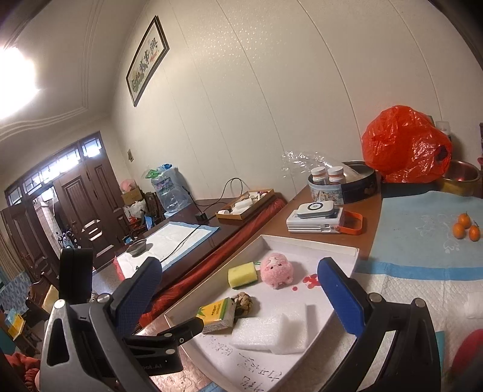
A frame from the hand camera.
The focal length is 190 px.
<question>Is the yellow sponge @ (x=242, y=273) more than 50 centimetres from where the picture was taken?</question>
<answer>Nope.</answer>
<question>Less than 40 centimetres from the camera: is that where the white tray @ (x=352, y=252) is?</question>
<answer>Yep.</answer>
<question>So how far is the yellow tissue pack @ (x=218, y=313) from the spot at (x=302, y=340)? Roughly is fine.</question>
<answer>About 14 centimetres apart.</answer>
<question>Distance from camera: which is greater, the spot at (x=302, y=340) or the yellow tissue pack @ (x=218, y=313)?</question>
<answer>It's the yellow tissue pack @ (x=218, y=313).</answer>
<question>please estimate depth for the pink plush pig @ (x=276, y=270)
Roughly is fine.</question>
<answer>32 centimetres, roughly.</answer>
